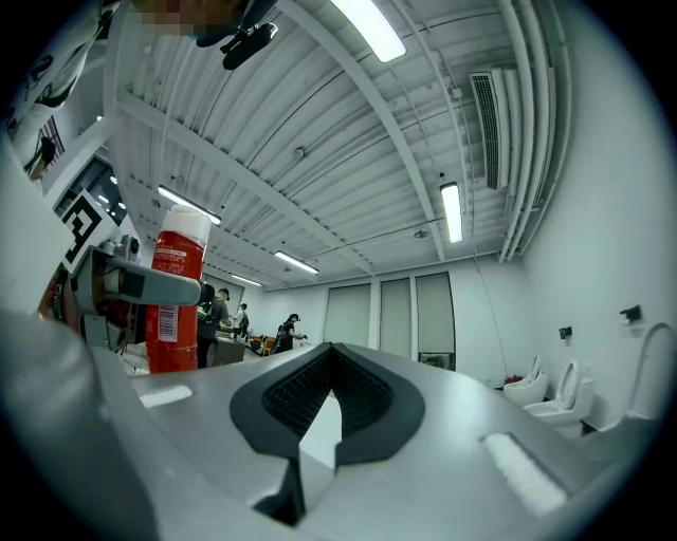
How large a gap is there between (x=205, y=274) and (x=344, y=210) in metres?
5.511

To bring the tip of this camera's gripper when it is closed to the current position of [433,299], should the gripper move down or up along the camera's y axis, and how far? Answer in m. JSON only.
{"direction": "down", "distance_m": 0.632}

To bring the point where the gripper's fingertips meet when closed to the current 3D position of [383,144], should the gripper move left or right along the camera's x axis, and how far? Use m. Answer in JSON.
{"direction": "right", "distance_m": 0.459}

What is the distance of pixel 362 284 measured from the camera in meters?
4.225

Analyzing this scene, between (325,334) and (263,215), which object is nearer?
(263,215)

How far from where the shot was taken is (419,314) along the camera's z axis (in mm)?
3116

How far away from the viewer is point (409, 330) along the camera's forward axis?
10.210ft

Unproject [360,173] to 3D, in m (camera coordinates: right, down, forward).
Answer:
(0.264, -1.069, 1.674)

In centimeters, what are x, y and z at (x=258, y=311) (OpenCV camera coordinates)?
(-327.9, 185.0, 618.9)

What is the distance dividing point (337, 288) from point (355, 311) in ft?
3.052

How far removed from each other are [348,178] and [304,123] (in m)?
0.772

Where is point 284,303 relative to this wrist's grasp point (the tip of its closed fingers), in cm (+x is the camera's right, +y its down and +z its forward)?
(-194.0, 129.8, 553.3)

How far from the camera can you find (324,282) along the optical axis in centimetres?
482.3

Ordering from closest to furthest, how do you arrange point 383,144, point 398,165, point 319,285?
1. point 383,144
2. point 398,165
3. point 319,285

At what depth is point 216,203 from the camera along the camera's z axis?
2.207 meters

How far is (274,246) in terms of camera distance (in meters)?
3.444

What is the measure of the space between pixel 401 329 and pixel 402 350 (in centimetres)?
45.4

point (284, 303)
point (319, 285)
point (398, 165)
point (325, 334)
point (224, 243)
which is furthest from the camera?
point (284, 303)

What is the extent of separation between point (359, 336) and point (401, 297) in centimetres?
138.7

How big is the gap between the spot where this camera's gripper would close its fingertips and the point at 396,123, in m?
1.545

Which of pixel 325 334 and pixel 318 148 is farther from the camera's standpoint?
pixel 325 334

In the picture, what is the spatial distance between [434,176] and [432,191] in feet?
0.742

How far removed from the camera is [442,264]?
3.084m

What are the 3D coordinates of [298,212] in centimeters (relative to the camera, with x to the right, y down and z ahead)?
(-56.5, -80.0, 226.4)

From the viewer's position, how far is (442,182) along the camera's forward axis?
5.135 feet

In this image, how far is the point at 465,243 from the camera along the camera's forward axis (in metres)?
2.523

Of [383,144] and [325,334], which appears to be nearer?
[383,144]
